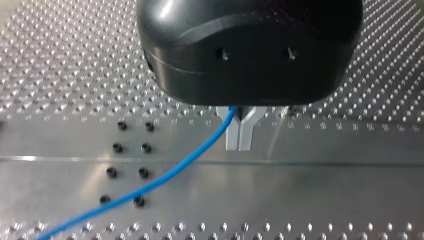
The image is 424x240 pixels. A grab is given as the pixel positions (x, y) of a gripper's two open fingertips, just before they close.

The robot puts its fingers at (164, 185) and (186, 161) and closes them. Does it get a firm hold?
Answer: No

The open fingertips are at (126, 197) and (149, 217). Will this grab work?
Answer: No

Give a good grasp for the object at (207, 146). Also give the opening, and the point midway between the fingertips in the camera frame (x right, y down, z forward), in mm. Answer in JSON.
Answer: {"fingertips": [[169, 161], [190, 179]], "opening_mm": 31, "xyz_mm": [-36, 42, 309]}

